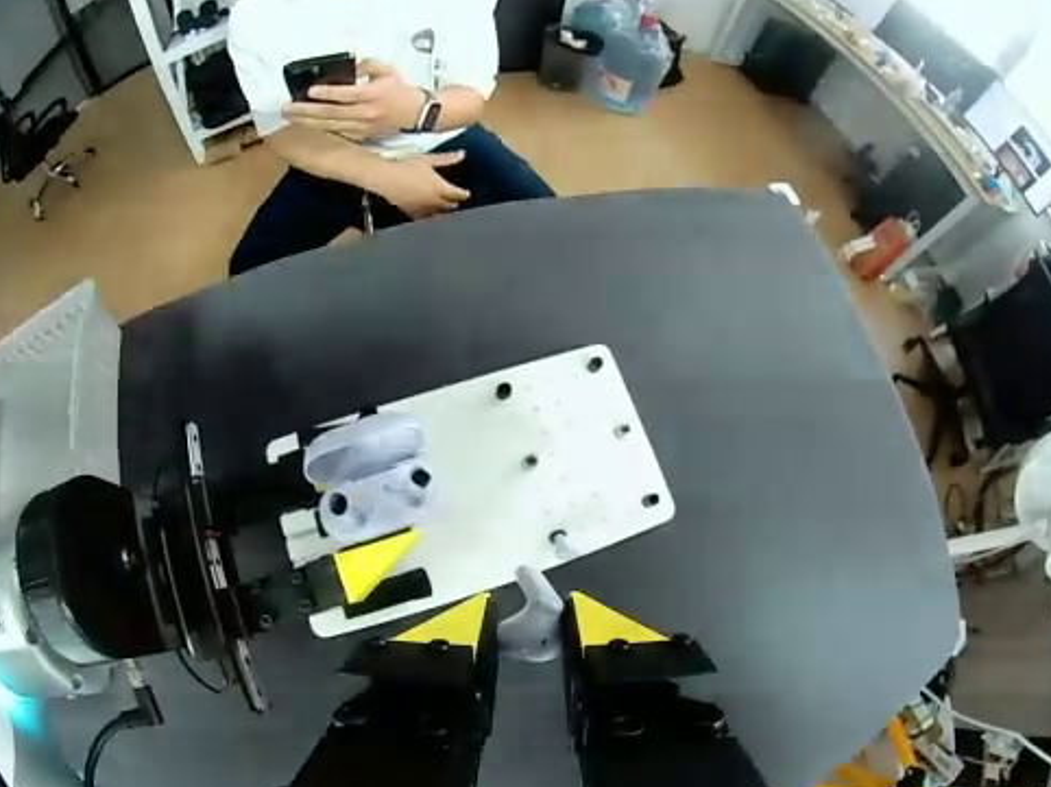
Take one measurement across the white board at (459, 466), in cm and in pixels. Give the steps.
Actual size ≈ 15.8 cm
Opposite edges: (433, 390), (499, 584)
Size in pixels = √((499 - 433)² + (584 - 390)²) = 205 px
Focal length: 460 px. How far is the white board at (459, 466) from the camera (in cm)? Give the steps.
Depth = focal length · actual size / size in pixels = 460 · 15.8 / 205 = 35.5 cm
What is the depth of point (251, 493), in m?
0.171
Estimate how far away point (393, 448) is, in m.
0.165
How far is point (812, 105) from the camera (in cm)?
203.8
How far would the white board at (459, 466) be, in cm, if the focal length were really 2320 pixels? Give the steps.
Depth = focal length · actual size / size in pixels = 2320 · 15.8 / 205 = 178.8 cm
